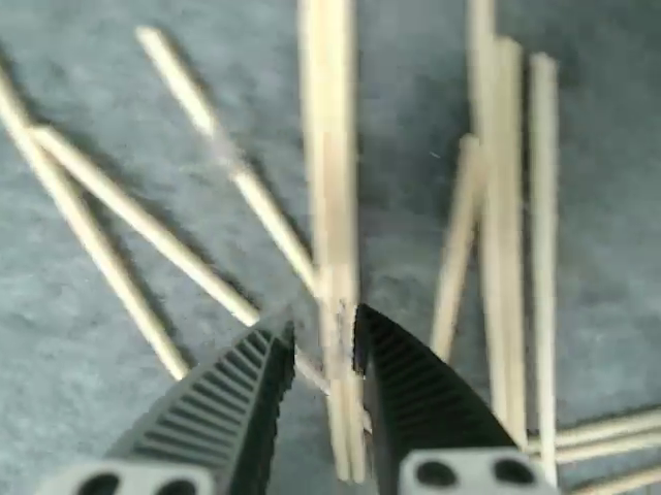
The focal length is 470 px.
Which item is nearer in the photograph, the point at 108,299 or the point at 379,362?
the point at 379,362

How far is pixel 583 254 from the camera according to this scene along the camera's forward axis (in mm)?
149

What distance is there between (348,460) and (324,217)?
110 millimetres

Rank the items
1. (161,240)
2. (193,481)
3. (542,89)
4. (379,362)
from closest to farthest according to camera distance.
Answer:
1. (193,481)
2. (379,362)
3. (542,89)
4. (161,240)

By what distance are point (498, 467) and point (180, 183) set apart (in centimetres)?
11.1

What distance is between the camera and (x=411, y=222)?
0.473 ft

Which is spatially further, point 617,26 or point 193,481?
point 617,26

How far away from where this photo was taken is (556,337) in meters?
0.165

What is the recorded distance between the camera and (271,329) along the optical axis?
0.382ft

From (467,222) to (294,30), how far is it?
7.2cm

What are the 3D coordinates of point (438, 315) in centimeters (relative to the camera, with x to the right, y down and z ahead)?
(3.6, 2.2, 15.5)

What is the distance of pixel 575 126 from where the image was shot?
0.428 ft

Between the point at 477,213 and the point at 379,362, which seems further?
the point at 477,213

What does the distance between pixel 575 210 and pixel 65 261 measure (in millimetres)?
162

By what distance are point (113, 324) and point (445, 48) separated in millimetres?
138

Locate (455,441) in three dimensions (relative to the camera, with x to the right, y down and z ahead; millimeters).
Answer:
(21, 32, 78)

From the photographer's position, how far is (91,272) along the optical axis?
0.154 meters

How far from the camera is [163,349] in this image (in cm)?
16.4

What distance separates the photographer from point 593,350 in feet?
0.551

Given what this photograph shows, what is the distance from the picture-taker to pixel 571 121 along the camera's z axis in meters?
0.130

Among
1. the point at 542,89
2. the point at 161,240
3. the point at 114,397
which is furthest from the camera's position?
the point at 114,397

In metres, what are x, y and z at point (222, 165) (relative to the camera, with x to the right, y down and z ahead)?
(-0.031, -0.024, 0.136)

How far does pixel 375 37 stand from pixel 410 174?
3.9 cm
